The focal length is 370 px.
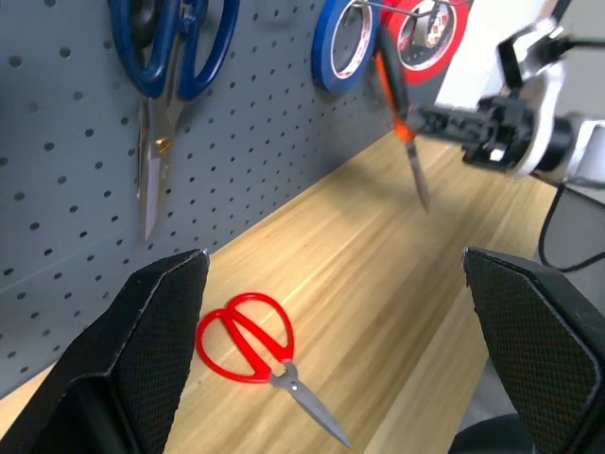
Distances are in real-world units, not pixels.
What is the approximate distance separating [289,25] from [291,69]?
4.2 cm

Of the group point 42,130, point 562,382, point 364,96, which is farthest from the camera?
point 364,96

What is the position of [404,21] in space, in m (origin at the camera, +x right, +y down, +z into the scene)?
(0.114, -0.233, 0.412)

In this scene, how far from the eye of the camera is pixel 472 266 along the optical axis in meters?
0.10

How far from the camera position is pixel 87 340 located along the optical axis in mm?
63

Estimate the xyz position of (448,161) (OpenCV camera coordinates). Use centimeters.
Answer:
(24.1, -11.1, 60.9)

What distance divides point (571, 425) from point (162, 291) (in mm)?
78

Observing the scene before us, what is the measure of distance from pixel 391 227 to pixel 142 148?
0.32 meters

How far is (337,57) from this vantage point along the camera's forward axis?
39.5 centimetres

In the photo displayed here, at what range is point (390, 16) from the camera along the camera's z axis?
0.39 m

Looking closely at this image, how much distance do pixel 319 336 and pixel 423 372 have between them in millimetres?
100

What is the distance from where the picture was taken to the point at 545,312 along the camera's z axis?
6.9 cm

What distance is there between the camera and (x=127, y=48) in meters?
0.20

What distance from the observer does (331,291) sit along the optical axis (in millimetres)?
388

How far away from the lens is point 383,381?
32.6cm

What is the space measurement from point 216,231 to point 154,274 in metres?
0.32

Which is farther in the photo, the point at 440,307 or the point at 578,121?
the point at 440,307

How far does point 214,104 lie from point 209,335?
19.9cm

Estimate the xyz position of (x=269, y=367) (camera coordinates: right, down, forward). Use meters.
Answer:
(-0.028, 0.121, 0.322)

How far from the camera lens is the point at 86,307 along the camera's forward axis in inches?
11.84

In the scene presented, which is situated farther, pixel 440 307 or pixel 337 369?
pixel 440 307

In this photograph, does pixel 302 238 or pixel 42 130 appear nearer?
pixel 42 130

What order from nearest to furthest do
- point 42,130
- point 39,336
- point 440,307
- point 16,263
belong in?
point 42,130, point 16,263, point 39,336, point 440,307
